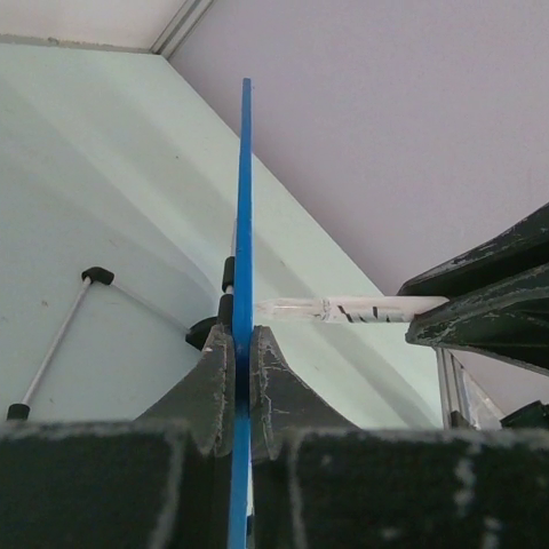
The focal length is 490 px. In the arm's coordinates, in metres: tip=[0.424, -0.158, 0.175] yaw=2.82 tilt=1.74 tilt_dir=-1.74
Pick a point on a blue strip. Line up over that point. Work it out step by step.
Blue strip: at (243, 323)
Where the gripper would land: (2, 542)
Gap right in the image ≈ -0.009 m (as if seen from straight overhead; perspective puts the point's pixel right of the landing spot)
Gap up in the image ≈ -0.005 m (as if seen from straight overhead; perspective puts the point's pixel above the landing spot)
Image right, in the arm's axes = (cos(yaw), sin(yaw)) = (cos(2.82), sin(2.82)) = (-0.949, 0.316)
Image up, in the arm's axes = (-sin(yaw), cos(yaw)) = (-0.316, -0.949)
Move = gap right · image right + gap up · image up = -0.009 · (-0.949, 0.316) + (-0.005) · (-0.316, -0.949) = (0.010, 0.002) m
New position = tip + move = (0.424, -0.158) + (0.010, 0.002) = (0.434, -0.156) m
Distance to move = √(0.010² + 0.002²) = 0.010 m
Lined up to begin with (within 0.02 m)? 0.010 < 0.02, so yes
